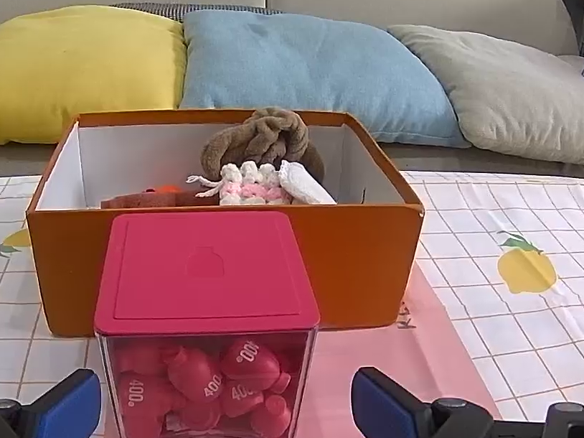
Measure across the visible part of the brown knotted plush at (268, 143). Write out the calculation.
Real size ~ 10.3 cm
Edges: (203, 144), (309, 143)
Size in the image = sqrt((309 - 203)**2 + (144 - 143)**2) = 106 px
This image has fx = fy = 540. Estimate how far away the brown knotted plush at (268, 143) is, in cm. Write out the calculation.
Depth = focal length * real size / size in the image = 540 * 10.3 / 106 = 52.5 cm
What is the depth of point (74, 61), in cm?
71.2
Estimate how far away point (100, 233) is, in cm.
36.0
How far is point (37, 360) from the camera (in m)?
0.393
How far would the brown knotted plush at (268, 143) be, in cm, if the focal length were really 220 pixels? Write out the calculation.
Depth = focal length * real size / size in the image = 220 * 10.3 / 106 = 21.4 cm
